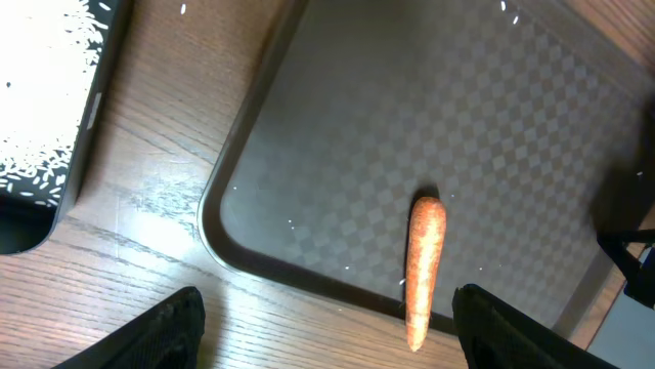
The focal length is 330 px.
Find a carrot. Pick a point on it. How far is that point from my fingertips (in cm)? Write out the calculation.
Where the fingertips would meet: pixel (326, 303), depth ~ 9.5 cm
Carrot: pixel (428, 211), depth ~ 27.9 cm
Forward = object depth - fingertip depth = 27.9 - 9.5 = 18.4 cm
Right of the fingertips ~ 8.3 cm
Down from the fingertips ~ -1.2 cm
Straight-line distance = sqrt(forward**2 + right**2 + down**2) = sqrt(18.4**2 + 8.3**2 + (-1.2)**2) = 20.2 cm
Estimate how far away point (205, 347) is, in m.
0.27
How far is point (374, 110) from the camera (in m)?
0.26
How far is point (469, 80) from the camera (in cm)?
27.5
